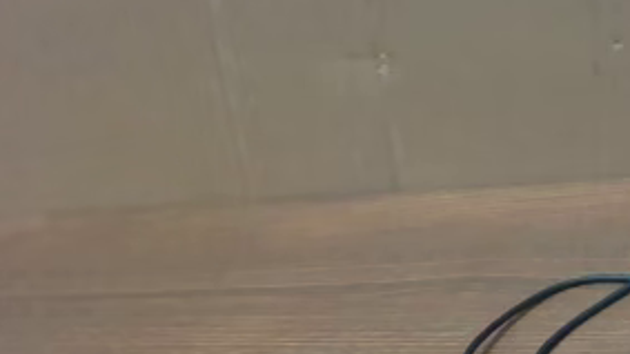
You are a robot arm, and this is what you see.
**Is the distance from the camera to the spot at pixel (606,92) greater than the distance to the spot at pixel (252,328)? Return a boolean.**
true

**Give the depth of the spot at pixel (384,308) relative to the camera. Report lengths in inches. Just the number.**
18.8

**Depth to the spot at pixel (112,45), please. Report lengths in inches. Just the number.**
27.4

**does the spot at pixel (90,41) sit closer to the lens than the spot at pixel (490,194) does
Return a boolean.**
false

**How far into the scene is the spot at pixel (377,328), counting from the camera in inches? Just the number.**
18.0

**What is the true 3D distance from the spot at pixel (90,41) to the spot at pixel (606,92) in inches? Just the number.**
18.2

